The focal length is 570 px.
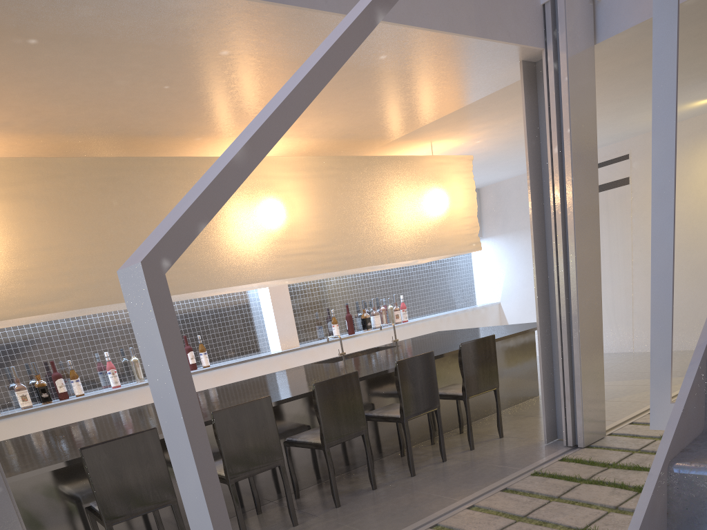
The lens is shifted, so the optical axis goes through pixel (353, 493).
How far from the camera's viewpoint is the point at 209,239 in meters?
1.96

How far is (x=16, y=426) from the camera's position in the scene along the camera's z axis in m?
2.50

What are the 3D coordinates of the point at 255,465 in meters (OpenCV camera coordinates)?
(-0.28, -0.08, 1.66)

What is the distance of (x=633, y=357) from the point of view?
352 centimetres

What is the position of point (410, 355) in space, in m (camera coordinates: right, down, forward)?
(0.24, -0.58, 2.38)

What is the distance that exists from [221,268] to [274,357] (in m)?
1.23

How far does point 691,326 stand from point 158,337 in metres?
3.89

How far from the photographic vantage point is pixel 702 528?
58 centimetres

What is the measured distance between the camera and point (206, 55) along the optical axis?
1.33 meters

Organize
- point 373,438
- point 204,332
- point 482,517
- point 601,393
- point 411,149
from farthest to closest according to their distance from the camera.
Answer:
point 204,332 > point 411,149 > point 373,438 > point 601,393 > point 482,517

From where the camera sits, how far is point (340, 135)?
7.14ft

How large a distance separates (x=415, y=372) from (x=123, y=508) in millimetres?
1063

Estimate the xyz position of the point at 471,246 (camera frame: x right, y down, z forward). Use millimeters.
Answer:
(567, -1191, 2735)

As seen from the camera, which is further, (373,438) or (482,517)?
(373,438)

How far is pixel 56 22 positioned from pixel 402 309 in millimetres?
2969

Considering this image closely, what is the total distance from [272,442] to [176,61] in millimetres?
948

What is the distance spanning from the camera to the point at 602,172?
346 cm

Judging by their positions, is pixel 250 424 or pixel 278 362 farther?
pixel 278 362

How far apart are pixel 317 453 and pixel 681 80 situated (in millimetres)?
2094

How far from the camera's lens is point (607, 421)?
90.0 inches

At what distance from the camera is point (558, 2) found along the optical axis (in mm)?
1603

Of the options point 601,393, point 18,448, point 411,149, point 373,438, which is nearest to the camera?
point 18,448

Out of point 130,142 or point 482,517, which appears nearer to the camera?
point 482,517
